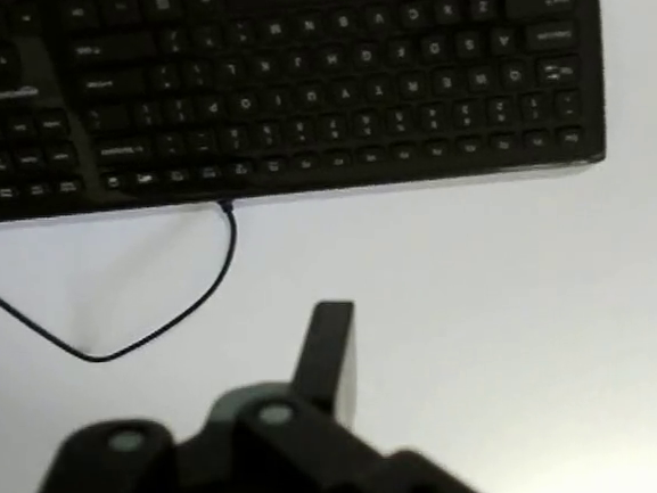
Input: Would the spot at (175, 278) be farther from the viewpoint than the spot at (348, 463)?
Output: yes
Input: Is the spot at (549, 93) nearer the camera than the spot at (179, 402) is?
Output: yes
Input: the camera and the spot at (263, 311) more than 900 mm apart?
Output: no
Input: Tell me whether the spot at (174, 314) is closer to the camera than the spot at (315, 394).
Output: no
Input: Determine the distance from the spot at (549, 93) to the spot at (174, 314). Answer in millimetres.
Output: approximately 279 mm
